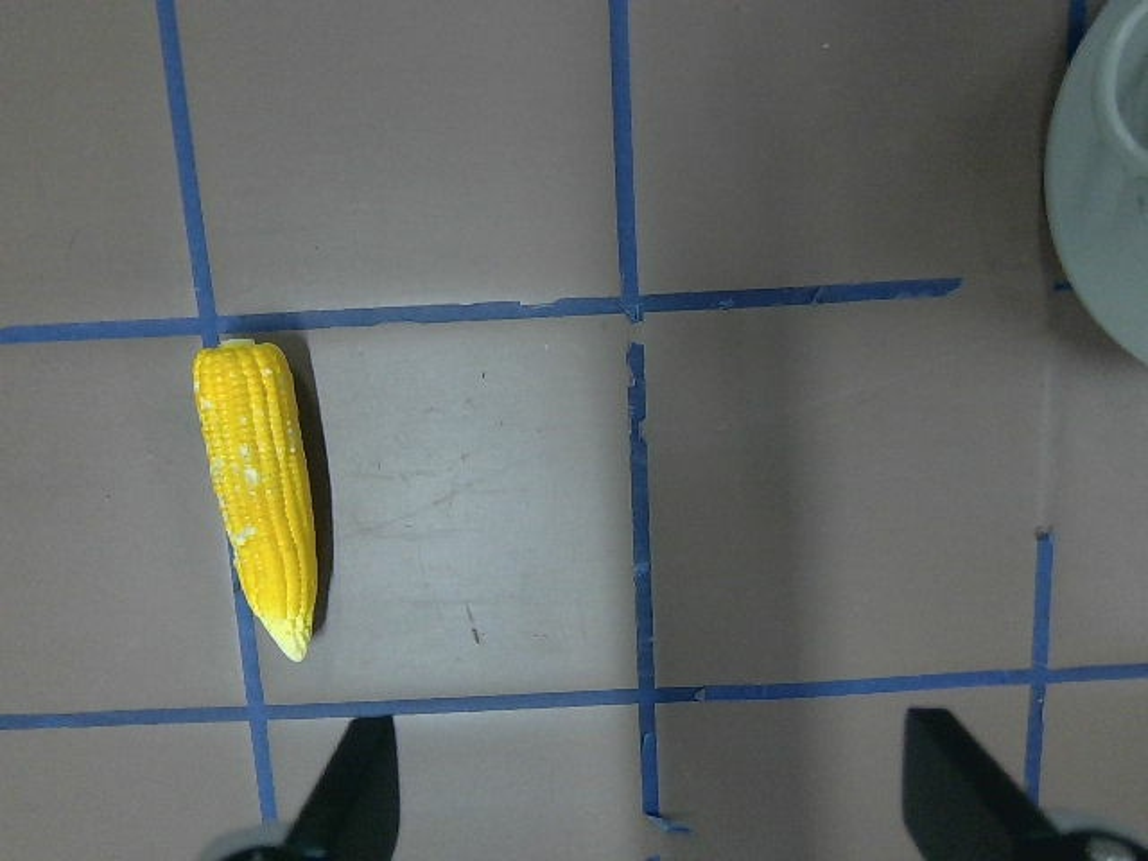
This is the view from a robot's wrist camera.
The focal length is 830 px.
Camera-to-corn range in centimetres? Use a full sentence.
The camera's distance to the corn comes out to 43.1 cm.

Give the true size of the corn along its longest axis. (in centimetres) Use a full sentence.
Judging from the image, the corn is about 18.4 cm long.

